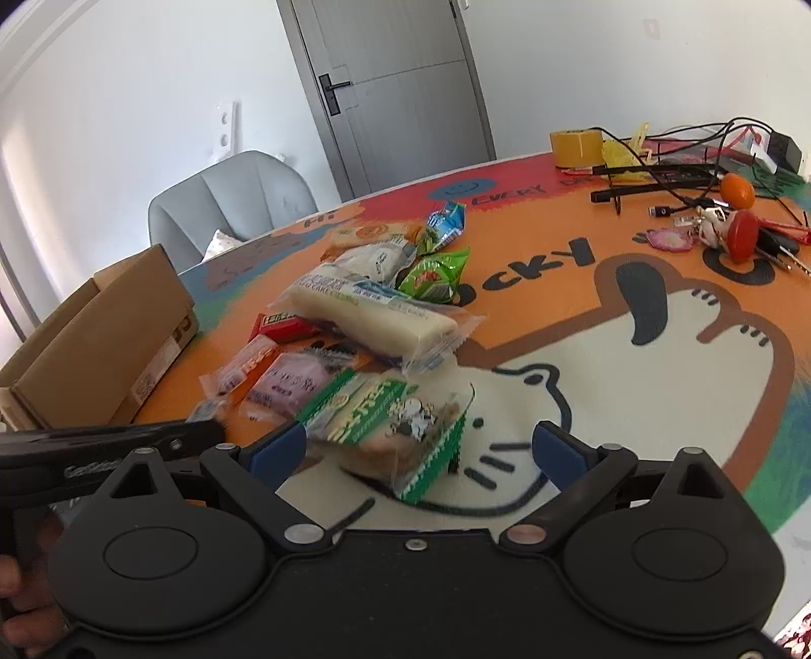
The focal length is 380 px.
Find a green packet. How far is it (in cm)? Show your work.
Pixel: (432, 280)
Edges: (417, 264), (459, 279)
Size in pixels = √((459 − 417)² + (279 − 264)²) = 45 px
True size ≈ 3.1 cm
Depth = focal length × true size ÷ size in pixels = 380 × 3.1 ÷ 45 = 26.2 cm
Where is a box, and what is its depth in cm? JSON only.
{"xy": [91, 364], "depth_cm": 20.5}
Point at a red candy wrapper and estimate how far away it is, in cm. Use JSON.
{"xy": [283, 328], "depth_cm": 26.3}
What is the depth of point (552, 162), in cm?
51.2
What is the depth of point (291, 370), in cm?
20.4
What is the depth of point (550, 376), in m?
0.184
